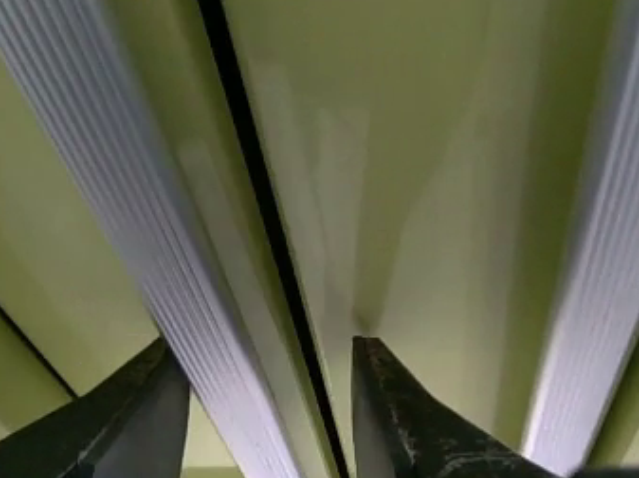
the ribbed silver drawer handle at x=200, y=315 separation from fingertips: 3.1 centimetres.
